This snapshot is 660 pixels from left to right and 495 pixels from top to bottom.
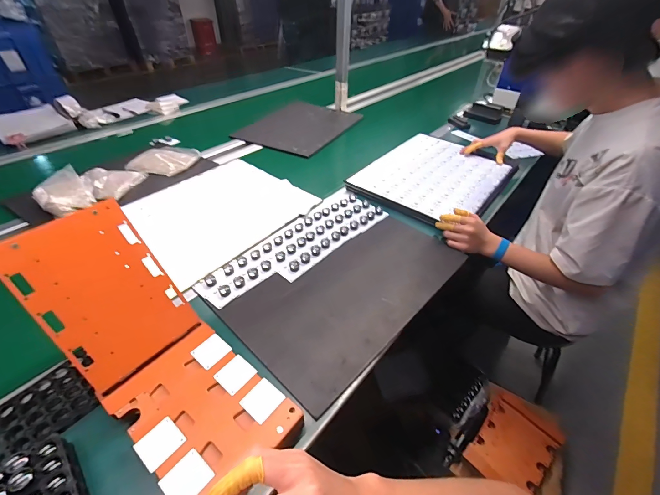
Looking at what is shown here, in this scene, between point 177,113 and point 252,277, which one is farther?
point 177,113

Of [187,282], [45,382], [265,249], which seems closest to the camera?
[45,382]

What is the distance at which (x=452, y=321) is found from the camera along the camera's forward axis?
1060 millimetres

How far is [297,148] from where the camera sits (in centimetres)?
111.5

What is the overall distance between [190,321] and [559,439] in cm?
101.8

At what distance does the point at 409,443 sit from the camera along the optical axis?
31.60 inches

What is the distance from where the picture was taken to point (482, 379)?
1.033 m

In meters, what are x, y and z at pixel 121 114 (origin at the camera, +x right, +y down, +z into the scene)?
(-0.897, -0.575, 1.363)

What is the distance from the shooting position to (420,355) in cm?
109.7

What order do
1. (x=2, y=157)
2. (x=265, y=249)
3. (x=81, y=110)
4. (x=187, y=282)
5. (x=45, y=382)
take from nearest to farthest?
(x=45, y=382), (x=187, y=282), (x=265, y=249), (x=2, y=157), (x=81, y=110)

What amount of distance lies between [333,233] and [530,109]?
0.956 metres

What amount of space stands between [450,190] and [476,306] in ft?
1.259

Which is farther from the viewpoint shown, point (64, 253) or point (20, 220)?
point (20, 220)

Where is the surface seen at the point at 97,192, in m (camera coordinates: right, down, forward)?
(-0.635, -0.150, 0.862)

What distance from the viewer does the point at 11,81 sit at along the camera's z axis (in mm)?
1830

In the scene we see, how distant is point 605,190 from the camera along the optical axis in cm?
56.5

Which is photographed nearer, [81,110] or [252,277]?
[252,277]

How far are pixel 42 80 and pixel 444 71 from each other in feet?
8.246

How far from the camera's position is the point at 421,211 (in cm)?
80.9

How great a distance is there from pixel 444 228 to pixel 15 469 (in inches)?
31.72

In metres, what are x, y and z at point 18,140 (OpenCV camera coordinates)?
(-1.063, -0.365, 1.079)

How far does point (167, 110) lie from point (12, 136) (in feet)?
1.747

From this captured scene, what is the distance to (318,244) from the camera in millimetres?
721
